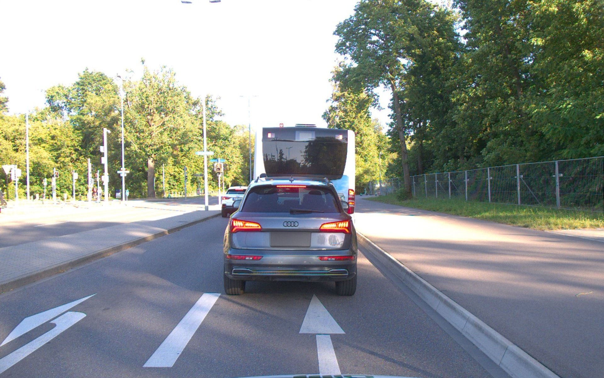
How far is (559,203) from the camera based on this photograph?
72.9 feet

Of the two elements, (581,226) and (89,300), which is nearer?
(89,300)

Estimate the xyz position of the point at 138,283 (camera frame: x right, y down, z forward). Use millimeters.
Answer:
(-2702, 1486, 8164)

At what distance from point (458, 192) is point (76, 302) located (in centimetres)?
3283

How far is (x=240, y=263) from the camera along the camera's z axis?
6.57 meters

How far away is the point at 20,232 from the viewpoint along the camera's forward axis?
17.2m

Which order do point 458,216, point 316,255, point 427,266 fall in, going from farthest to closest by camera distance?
point 458,216, point 427,266, point 316,255

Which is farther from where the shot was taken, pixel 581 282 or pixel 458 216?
pixel 458 216

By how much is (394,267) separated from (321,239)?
3.35 meters

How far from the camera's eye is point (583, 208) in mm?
19271

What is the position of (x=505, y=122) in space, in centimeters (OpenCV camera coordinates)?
(1102, -337, 2821)

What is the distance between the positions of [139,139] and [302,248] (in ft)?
229

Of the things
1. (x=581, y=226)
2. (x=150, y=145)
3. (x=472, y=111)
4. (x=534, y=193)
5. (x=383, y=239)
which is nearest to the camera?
(x=383, y=239)

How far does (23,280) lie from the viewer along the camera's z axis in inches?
306

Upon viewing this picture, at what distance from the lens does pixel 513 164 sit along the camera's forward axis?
86.5ft

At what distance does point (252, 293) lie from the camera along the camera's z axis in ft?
22.5

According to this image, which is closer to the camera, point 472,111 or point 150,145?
point 472,111

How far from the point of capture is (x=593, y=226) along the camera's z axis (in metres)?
14.3

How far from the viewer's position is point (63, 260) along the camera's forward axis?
31.6ft

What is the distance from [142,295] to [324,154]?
637 centimetres

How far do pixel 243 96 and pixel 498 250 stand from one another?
55289 mm

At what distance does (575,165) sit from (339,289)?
18.5 metres

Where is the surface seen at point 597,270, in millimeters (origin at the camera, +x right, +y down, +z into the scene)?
(4408, 1219, 7697)
